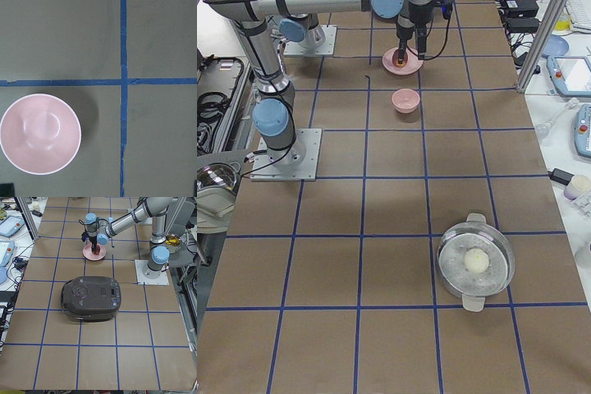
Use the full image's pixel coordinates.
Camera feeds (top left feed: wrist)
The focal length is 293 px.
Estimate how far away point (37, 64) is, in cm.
46.9
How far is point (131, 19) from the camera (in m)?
0.46
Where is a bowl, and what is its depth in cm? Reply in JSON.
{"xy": [40, 134], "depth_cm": 47.3}
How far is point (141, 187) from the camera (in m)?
0.48
